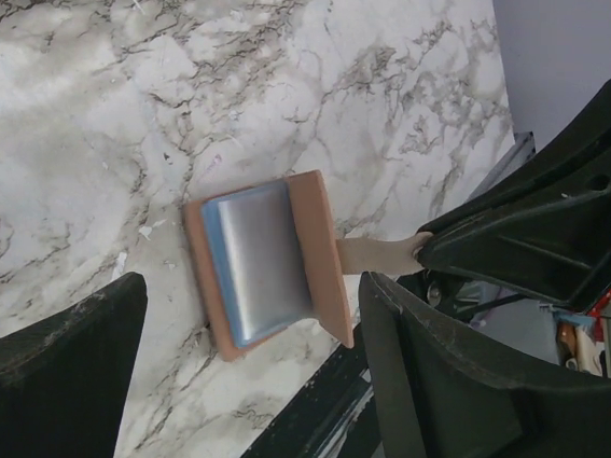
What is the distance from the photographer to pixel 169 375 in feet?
0.918

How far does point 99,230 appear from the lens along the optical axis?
24.4 centimetres

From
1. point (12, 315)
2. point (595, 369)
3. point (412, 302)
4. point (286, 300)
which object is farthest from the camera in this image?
point (595, 369)

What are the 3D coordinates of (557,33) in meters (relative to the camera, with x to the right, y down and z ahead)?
(0.351, -0.273, 0.665)

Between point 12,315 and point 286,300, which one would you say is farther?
point 286,300

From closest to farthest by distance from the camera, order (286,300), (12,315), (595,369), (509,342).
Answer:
(12,315), (286,300), (509,342), (595,369)

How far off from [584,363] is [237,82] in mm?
951

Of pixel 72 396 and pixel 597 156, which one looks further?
pixel 597 156

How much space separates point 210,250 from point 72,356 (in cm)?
20.0

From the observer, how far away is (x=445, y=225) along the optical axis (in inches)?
8.99

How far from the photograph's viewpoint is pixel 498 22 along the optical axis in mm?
697

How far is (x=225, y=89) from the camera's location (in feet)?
1.007

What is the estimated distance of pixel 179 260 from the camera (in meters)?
0.283

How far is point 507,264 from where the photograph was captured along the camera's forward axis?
23.2 centimetres

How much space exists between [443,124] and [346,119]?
0.189 m

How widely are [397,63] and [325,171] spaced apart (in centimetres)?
16.3

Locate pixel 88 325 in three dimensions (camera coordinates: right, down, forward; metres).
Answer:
(-0.046, 0.021, 0.096)

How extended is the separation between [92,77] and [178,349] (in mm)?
165

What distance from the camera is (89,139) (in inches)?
9.40

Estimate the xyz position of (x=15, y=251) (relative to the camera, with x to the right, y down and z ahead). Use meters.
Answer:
(-0.138, 0.011, 0.213)

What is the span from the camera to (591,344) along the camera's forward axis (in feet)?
3.296

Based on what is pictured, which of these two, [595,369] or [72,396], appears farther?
[595,369]

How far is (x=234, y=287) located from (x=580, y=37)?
2.060 ft
